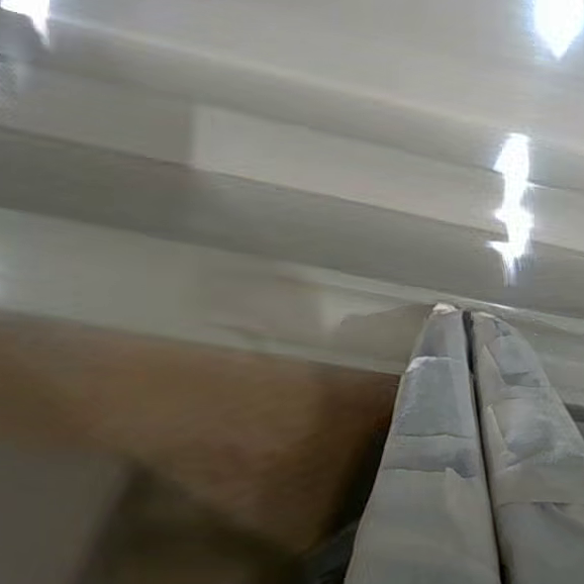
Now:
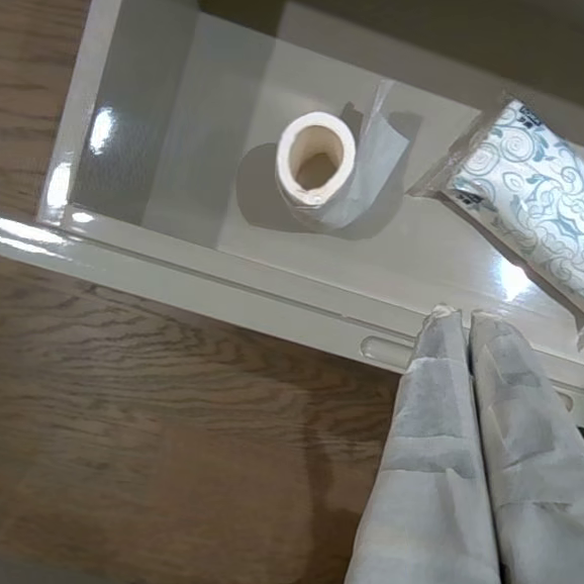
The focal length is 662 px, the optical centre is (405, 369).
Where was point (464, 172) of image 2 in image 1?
out of view
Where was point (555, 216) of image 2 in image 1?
out of view
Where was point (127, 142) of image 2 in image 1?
out of view
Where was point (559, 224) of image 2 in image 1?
out of view
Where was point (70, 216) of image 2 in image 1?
out of view
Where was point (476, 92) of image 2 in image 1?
out of view
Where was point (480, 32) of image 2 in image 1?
out of view
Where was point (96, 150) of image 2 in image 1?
out of view
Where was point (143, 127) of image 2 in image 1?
out of view
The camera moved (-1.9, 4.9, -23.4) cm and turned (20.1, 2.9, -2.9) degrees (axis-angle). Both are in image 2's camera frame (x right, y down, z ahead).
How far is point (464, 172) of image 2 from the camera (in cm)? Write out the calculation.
In image 1: out of view, so can't triangulate
Depth ≈ 51.6 cm
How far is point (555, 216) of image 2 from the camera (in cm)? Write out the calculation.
In image 1: out of view, so can't triangulate
Depth ≈ 50.9 cm
